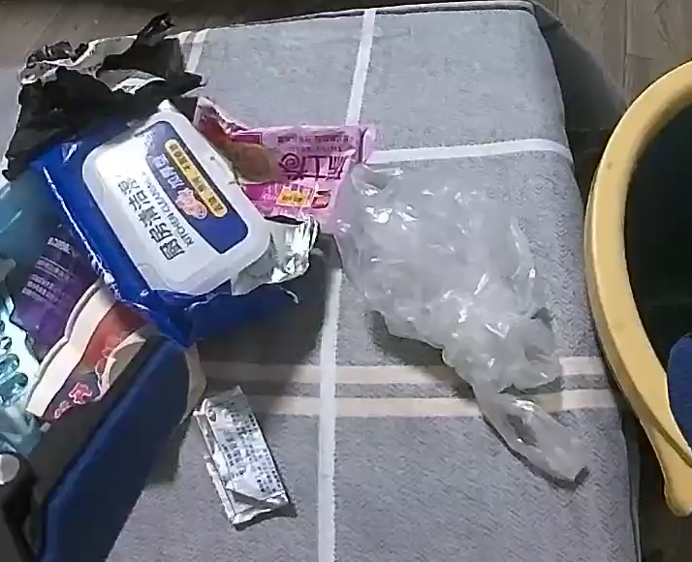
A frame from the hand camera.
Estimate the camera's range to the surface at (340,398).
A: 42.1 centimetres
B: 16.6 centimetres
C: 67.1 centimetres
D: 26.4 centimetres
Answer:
D
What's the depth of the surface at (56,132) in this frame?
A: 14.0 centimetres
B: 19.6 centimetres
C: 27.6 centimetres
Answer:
C
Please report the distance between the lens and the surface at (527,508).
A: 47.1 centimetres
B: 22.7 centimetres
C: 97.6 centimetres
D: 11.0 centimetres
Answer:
B
